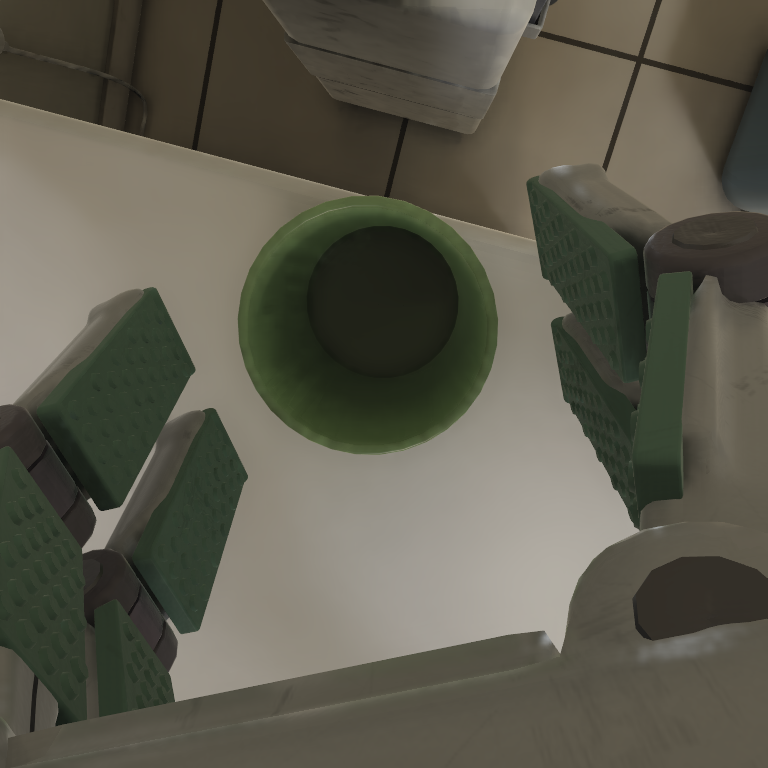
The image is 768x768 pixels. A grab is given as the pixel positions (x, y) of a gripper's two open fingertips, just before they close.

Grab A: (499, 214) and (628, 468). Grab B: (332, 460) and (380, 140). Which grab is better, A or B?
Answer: B

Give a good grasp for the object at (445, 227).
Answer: [[254, 235], [500, 377]]

